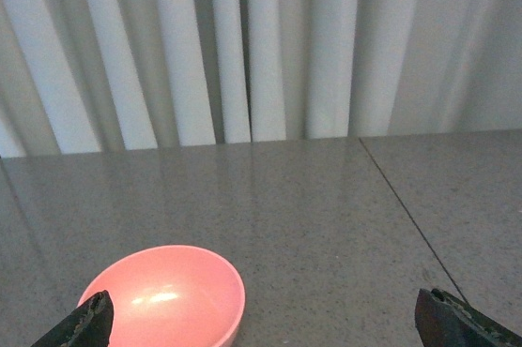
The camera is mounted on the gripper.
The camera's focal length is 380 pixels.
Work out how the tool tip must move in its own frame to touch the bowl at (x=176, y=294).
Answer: left by 2.1 in, down by 7.2 in, forward by 8.0 in
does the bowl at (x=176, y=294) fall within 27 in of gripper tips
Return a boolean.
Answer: true
